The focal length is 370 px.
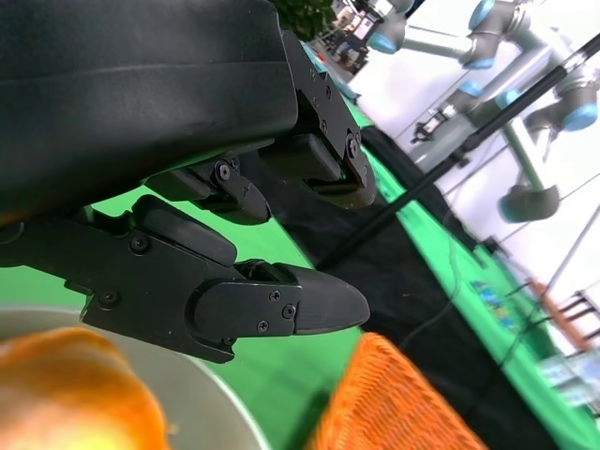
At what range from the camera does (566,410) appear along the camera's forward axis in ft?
2.417

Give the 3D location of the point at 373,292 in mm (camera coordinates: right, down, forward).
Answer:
(149, 148, 810)

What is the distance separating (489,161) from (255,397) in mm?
1749

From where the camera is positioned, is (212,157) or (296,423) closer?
(212,157)

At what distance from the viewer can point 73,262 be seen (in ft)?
0.234

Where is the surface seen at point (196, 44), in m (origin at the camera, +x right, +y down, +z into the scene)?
(-0.020, -0.033, 0.065)

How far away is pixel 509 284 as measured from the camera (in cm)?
128.0

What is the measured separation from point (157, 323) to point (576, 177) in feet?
6.841

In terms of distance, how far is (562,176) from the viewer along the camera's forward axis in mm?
1708

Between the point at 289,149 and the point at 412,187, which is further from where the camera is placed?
the point at 412,187

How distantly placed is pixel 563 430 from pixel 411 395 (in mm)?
595

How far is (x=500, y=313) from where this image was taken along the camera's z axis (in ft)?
2.763

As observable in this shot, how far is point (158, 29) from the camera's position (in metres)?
0.060

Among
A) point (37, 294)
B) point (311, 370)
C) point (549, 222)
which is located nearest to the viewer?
point (37, 294)

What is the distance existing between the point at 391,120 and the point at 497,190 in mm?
627

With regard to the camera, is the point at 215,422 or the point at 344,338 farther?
the point at 344,338

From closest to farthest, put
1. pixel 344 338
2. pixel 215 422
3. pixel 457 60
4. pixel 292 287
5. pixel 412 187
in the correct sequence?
pixel 292 287
pixel 215 422
pixel 344 338
pixel 412 187
pixel 457 60

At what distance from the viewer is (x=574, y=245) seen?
68.83 inches

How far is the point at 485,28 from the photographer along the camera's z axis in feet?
4.426

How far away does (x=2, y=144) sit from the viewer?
1.87 inches

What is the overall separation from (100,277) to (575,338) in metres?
1.026

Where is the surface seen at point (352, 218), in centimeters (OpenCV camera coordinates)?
(10.0, -1.5, 80.3)

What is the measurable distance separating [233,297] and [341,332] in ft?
1.344
